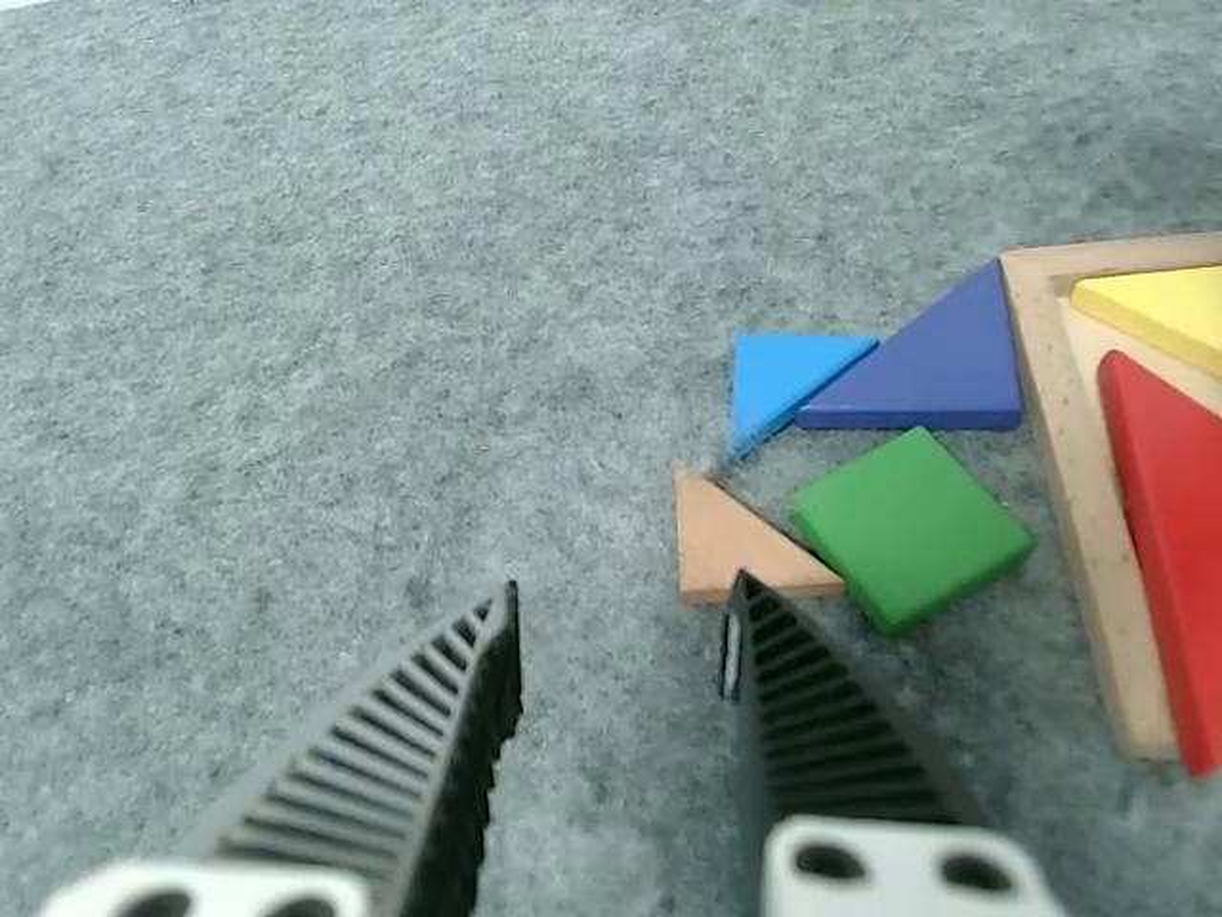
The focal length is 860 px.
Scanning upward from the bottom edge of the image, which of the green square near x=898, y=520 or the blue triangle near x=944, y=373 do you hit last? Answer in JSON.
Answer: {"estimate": "the blue triangle"}
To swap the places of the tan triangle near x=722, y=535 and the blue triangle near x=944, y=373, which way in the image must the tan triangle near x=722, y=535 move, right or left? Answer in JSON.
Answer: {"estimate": "right"}
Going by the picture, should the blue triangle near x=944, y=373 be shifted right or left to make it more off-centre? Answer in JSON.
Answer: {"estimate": "right"}
